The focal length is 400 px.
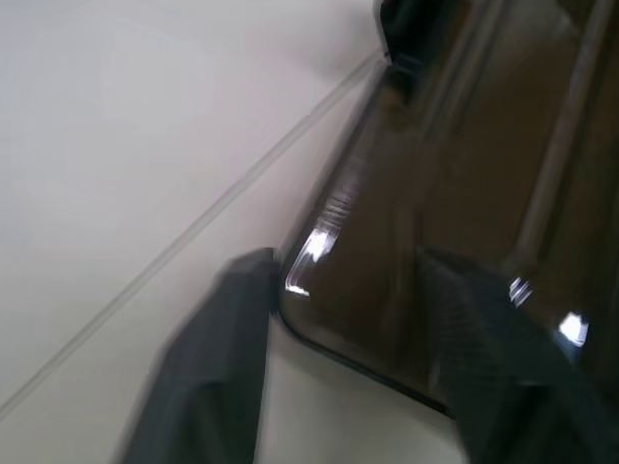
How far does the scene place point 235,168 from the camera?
0.401 feet

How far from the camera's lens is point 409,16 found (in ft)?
0.385

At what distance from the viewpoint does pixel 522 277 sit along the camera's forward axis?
0.333ft

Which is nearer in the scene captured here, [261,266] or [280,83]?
[261,266]

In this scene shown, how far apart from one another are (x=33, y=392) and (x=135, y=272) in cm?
4.0

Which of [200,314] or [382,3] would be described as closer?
[200,314]

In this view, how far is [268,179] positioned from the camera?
11.8cm

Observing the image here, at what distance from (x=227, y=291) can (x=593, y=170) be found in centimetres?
10.6

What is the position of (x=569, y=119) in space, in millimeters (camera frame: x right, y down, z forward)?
(78, -34, 117)

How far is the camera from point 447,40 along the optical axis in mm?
127

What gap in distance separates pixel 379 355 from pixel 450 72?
0.089 metres

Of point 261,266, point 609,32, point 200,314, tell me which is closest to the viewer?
point 200,314

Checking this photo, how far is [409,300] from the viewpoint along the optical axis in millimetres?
99

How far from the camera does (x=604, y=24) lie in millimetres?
125

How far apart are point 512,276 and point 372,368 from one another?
0.043m

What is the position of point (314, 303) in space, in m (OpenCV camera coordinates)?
(0.001, 0.018, 0.102)

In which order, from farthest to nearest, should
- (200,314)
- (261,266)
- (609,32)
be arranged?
(609,32)
(261,266)
(200,314)

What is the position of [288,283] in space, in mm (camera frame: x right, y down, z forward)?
(-6, 14, 107)

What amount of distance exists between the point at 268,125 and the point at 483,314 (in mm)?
86

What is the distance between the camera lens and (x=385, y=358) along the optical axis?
0.310 feet

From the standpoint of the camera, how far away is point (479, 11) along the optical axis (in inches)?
5.11

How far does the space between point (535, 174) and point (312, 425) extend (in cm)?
9.0
